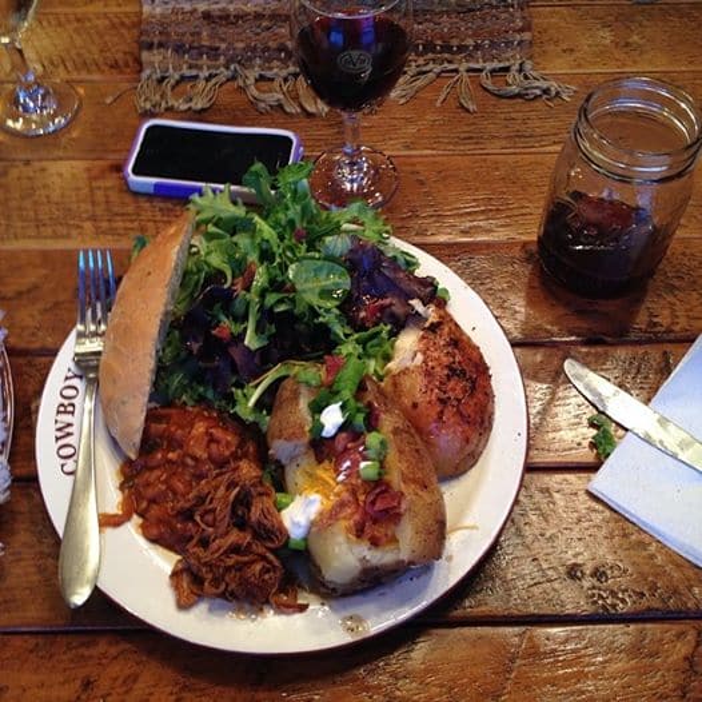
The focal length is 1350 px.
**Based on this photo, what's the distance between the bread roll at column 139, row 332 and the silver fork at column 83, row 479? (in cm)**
9.0 cm

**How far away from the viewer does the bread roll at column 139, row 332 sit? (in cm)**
77.2 cm

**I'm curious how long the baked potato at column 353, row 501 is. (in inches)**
4.7 in

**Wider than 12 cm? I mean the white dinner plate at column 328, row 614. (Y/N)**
Y

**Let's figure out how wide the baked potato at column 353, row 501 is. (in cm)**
7.7 cm

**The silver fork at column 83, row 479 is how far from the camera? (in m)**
0.767 m

